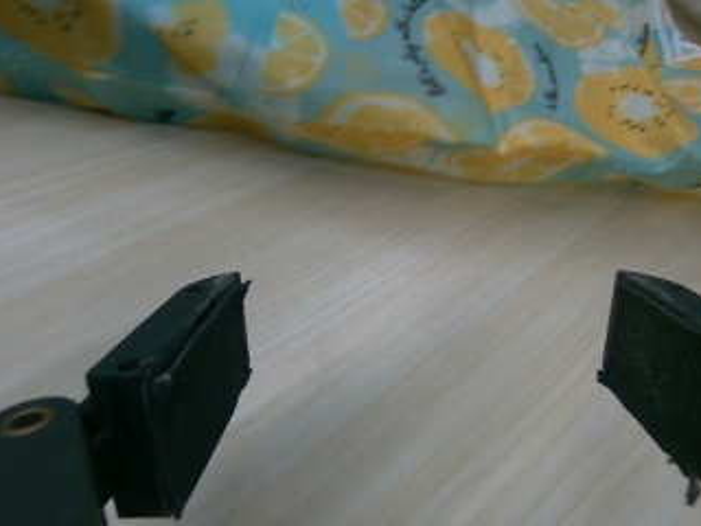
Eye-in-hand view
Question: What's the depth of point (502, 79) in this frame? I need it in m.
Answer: 0.171

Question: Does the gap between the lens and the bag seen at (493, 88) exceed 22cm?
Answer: no

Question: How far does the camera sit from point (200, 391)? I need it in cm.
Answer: 7.6

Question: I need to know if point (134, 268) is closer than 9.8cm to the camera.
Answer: no

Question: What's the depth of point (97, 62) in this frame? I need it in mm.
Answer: 156

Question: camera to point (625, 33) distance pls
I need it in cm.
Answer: 19.9

